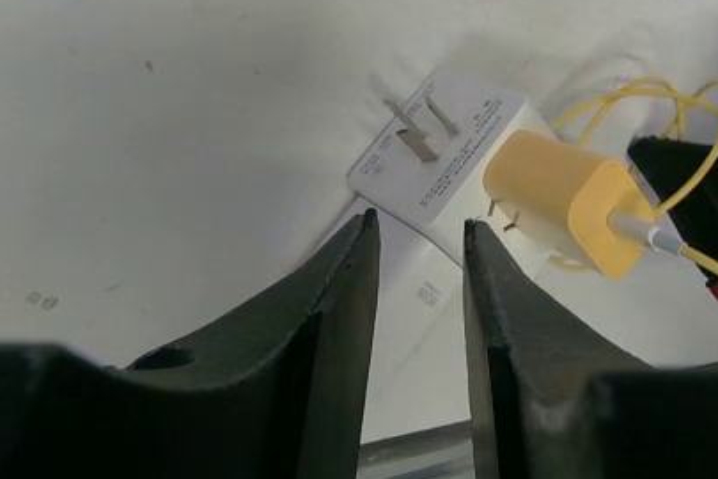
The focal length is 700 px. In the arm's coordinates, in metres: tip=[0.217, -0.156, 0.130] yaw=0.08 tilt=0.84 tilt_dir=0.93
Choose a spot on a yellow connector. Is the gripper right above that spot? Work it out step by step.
Yellow connector: pixel (559, 190)
Going straight down, the gripper lands at: (226, 119)
Offset right in the image ≈ 0.067 m
Offset up in the image ≈ -0.011 m
Image right, in the arm's axes = (cos(yaw), sin(yaw)) = (cos(0.08), sin(0.08)) = (0.997, 0.080)
Image up, in the arm's axes = (-sin(yaw), cos(yaw)) = (-0.080, 0.997)
Move = offset right × image right + offset up × image up = 0.067 × (0.997, 0.080) + (-0.011) × (-0.080, 0.997) = (0.068, -0.006) m
Goal = tip + move = (0.217, -0.156) + (0.068, -0.006) = (0.285, -0.162) m
Length of the move = √(0.068² + (-0.006)²) = 0.068 m
Lined up (within 0.02 m)? 0.068 ≥ 0.02, so no
